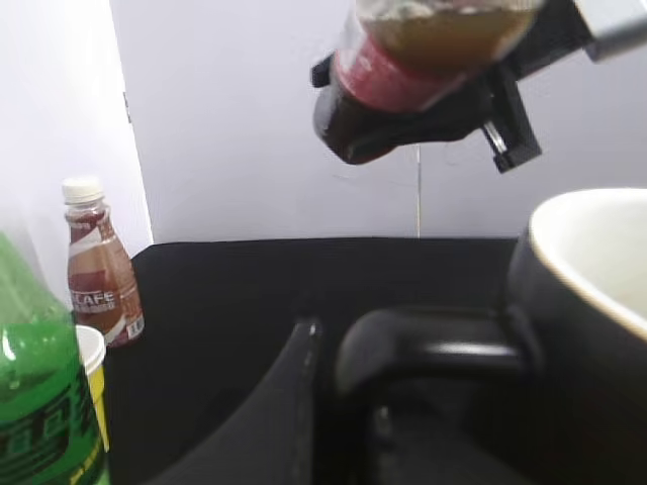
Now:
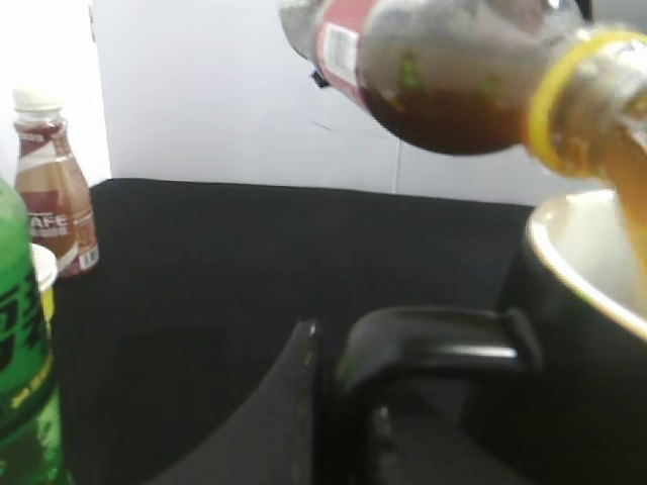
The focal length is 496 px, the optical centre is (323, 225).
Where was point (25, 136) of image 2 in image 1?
[74, 225]
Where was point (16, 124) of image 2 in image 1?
[66, 216]
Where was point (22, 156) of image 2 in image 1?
[72, 242]
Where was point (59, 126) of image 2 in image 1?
[102, 213]
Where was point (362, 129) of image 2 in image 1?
[382, 179]
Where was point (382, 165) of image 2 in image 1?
[405, 210]
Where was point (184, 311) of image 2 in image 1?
[222, 374]
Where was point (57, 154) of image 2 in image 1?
[102, 237]
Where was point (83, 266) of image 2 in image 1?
[130, 335]
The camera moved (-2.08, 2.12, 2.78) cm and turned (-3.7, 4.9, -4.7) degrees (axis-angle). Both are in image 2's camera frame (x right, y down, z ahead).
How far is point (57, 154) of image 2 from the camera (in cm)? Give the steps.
Match in image 1: (102, 237)
Lens distortion: small
Corrected for the turn = (102, 237) rotated by (3.7, -4.9, 4.7) degrees = (50, 184)
Shift in y = 184 - 154 = 30 px
Pixels from centre = 184 - 225 = -41 px
Depth = (focal length × move down - pixels from centre × move ahead) / shift = (496 × 2.12 - (-41) × 2.78) / 30 = (1051.52 - (-113.98)) / 30 = 1165.5 / 30 = 38.9 cm
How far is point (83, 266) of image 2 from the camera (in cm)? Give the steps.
Match in image 1: (130, 335)
Lens distortion: small
Corrected for the turn = (130, 335) rotated by (3.7, -4.9, 4.7) degrees = (75, 287)
Shift in y = 287 - 266 = 21 px
Pixels from centre = 287 - 225 = 62 px
Depth = (focal length × move down - pixels from centre × move ahead) / shift = (496 × 2.12 - 62 × 2.78) / 21 = (1051.52 - 172.36) / 21 = 879.16 / 21 = 41.9 cm
